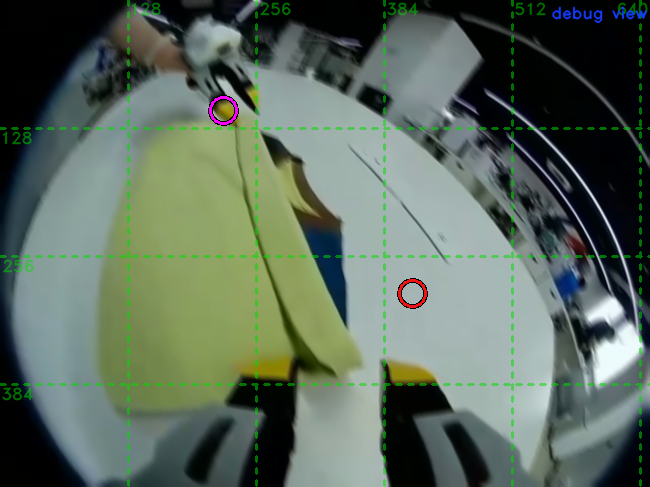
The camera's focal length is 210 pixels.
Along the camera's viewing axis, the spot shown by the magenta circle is 227 mm out.
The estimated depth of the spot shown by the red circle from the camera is 206 mm.
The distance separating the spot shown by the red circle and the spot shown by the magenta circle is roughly 354 mm.
